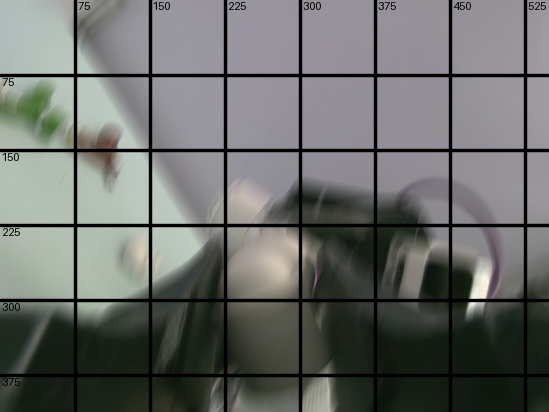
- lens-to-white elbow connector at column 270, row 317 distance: 11.3 centimeters
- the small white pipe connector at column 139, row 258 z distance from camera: 57.6 centimeters
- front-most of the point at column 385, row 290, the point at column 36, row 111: the point at column 385, row 290
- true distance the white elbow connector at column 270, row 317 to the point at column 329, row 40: 74.7 centimeters
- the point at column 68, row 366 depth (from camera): 4.3 centimeters
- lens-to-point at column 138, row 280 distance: 58.9 centimeters
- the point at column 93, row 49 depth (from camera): 82.3 centimeters
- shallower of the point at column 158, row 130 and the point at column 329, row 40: the point at column 329, row 40
